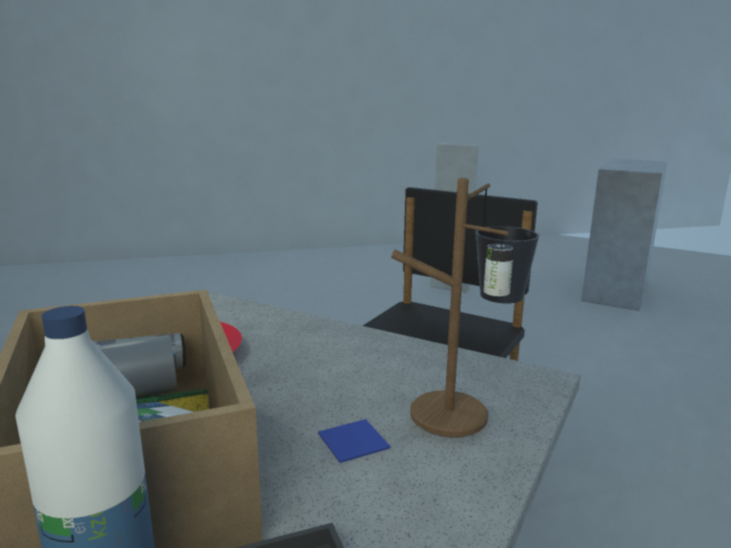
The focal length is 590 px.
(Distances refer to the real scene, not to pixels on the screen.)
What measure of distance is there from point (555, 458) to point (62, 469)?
5.796 ft

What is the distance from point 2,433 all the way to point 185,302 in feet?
1.089

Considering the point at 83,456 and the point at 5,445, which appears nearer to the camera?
the point at 83,456

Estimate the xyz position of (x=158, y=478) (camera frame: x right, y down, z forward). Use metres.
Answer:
(-0.203, 0.200, 0.574)

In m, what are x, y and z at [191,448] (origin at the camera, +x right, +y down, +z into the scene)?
(-0.172, 0.173, 0.578)

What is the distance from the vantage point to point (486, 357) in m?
1.090

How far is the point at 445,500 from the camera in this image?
28.13 inches

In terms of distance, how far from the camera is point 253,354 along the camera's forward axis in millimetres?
1091

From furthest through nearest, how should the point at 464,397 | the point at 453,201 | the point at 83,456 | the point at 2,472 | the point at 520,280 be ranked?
the point at 453,201 > the point at 464,397 > the point at 520,280 > the point at 2,472 > the point at 83,456

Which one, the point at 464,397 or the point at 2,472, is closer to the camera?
the point at 2,472

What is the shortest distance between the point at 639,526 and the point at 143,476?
1569 millimetres

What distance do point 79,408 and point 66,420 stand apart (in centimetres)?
1.2

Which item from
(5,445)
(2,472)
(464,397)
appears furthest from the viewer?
(464,397)

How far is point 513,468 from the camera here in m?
0.776

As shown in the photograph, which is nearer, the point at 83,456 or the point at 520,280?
the point at 83,456

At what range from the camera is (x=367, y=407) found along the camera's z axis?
0.916 m

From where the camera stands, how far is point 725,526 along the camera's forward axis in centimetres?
163.6

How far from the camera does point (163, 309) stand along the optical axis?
897 millimetres

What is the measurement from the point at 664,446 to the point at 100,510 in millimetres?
2006

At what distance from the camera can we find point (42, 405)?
0.440 m

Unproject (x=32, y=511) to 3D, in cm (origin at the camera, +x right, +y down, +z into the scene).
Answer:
(-30.5, 21.8, 53.7)

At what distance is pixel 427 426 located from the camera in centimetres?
84.9

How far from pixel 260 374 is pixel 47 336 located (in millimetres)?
587
